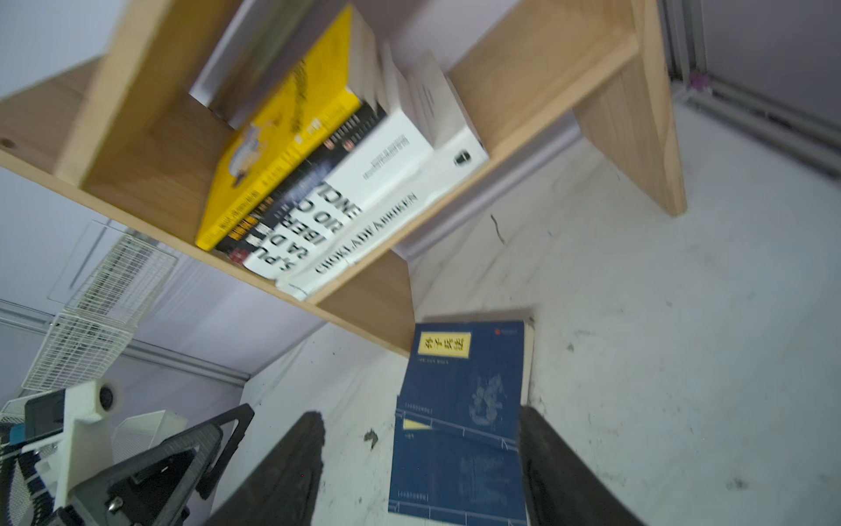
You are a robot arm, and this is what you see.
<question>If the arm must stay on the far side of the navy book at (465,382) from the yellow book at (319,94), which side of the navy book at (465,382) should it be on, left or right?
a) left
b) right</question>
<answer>b</answer>
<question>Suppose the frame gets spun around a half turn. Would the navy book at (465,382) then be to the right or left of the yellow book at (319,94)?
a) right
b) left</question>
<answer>b</answer>
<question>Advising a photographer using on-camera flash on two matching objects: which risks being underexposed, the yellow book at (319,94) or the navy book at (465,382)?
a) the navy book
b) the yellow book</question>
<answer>a</answer>
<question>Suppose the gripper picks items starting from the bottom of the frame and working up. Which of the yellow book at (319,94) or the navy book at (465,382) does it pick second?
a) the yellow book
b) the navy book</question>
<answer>a</answer>
